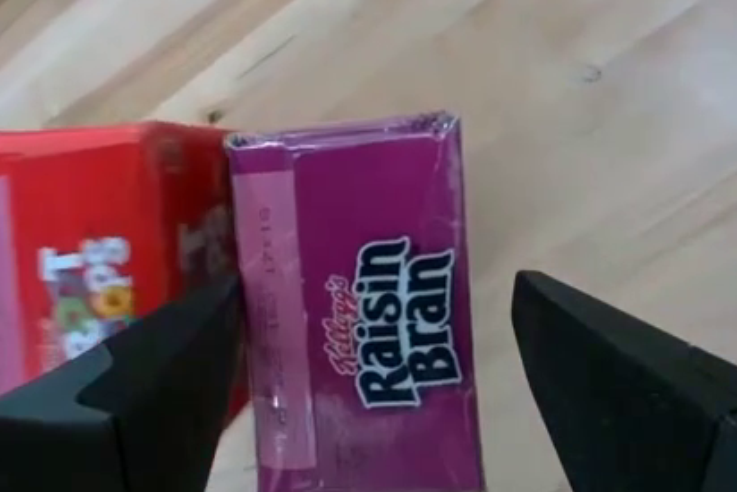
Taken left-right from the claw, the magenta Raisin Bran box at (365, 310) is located 0.4 centimetres left.
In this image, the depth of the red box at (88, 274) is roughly 11.3 centimetres.
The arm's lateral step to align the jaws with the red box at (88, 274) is 5.8 centimetres left.
